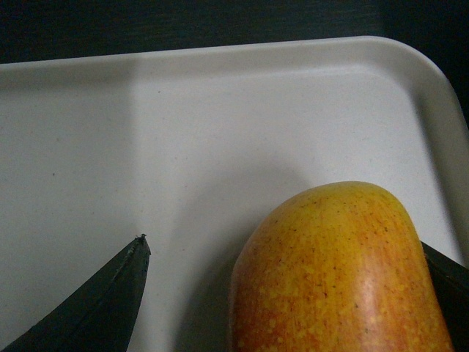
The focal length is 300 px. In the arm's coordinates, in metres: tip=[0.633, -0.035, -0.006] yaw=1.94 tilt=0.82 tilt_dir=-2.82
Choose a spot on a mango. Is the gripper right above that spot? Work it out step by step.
Mango: pixel (294, 252)
Where the gripper would land: (267, 249)
Gap right in the picture ≈ 0.002 m
Gap up in the picture ≈ -0.003 m
Picture right, in the arm's axes = (cos(yaw), sin(yaw)) = (cos(1.94), sin(1.94)) = (-0.361, 0.933)
Picture up, in the arm's axes = (-sin(yaw), cos(yaw)) = (-0.933, -0.361)
Move = gap right × picture right + gap up × picture up = 0.002 × (-0.361, 0.933) + (-0.003) × (-0.933, -0.361) = (0.002, 0.003) m
Goal = tip + move = (0.633, -0.035) + (0.002, 0.003) = (0.635, -0.032) m
Distance to move = √(0.002² + 0.003²) = 0.004 m
Lined up (within 0.02 m)? 0.004 < 0.02, so yes
